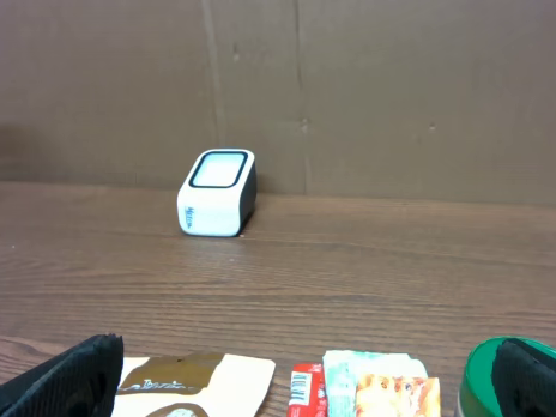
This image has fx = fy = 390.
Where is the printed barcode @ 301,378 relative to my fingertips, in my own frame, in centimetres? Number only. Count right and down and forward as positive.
[-0.7, +17.2, +15.2]
